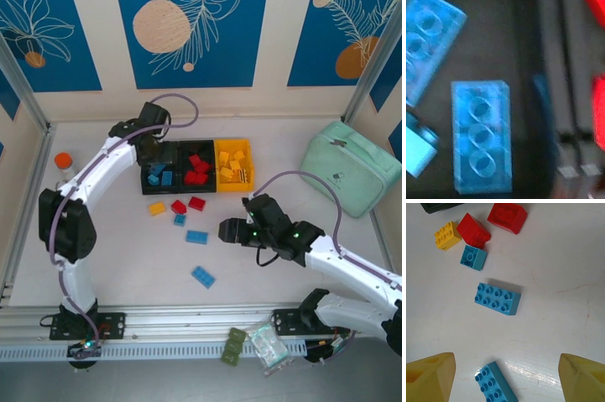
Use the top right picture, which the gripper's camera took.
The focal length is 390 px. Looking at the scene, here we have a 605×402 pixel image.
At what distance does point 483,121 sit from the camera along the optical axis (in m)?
0.23

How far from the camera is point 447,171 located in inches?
9.76

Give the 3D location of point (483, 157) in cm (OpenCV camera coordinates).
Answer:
(-1.3, 3.4, 23.0)

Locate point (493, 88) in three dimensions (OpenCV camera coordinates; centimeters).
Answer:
(-0.7, -0.6, 23.1)

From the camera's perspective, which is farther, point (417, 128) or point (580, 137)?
point (417, 128)

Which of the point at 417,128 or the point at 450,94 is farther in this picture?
the point at 450,94

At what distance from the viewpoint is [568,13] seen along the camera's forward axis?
18.2cm

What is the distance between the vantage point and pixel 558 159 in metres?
0.18

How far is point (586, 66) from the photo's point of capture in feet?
0.60

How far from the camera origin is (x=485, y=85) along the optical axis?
0.754 feet

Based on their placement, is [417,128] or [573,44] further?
[417,128]

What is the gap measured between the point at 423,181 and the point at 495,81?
0.259 feet

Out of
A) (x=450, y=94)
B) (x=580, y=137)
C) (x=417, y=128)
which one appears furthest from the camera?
(x=450, y=94)

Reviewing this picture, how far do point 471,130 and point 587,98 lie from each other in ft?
0.26

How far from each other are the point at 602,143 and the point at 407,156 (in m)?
0.11

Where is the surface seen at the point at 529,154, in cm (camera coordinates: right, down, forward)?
(1.6, 3.5, 24.6)

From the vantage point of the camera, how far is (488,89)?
231mm

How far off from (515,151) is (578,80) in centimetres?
8.7

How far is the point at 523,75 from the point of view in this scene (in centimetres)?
24.6

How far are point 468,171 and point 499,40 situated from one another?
3.41 inches

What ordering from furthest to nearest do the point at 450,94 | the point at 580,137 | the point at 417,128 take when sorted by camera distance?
the point at 450,94 → the point at 417,128 → the point at 580,137

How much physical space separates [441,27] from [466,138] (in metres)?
0.07

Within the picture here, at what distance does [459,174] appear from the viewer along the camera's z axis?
0.746 ft
